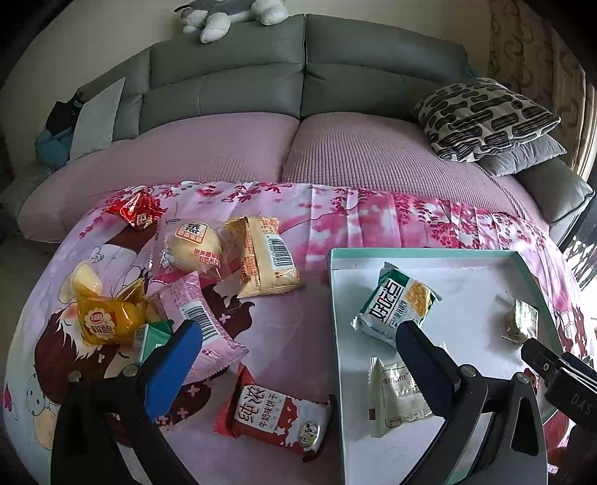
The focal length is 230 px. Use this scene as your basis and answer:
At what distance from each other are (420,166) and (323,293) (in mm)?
371

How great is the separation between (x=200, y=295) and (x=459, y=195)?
46.2 cm

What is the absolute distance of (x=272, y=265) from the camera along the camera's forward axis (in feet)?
0.677

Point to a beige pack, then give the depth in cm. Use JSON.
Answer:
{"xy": [267, 257], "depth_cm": 20.9}

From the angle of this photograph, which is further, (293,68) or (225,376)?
(293,68)

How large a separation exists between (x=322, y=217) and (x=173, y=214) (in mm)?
212

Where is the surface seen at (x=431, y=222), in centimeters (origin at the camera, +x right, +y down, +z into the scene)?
(19.4, -5.0, 29.1)

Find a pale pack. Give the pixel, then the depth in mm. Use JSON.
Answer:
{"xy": [392, 395], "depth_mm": 133}

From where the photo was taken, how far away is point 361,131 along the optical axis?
532 millimetres

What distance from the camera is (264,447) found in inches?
5.00

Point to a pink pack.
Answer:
(197, 317)

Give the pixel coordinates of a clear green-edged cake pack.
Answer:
[518, 317]

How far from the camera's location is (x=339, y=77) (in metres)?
0.661

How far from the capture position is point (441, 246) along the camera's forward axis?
10.22 inches

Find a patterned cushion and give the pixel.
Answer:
[481,115]

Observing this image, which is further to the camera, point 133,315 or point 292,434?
point 133,315

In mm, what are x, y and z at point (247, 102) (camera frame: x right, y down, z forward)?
(-193, -593, 720)

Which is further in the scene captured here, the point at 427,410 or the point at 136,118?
the point at 136,118

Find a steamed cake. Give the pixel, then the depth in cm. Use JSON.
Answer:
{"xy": [194, 246], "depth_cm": 21.1}

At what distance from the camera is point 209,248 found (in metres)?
0.219

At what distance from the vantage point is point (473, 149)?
392 millimetres

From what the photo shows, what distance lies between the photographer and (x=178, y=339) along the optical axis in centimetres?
8.6

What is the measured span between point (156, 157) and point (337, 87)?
0.670 metres
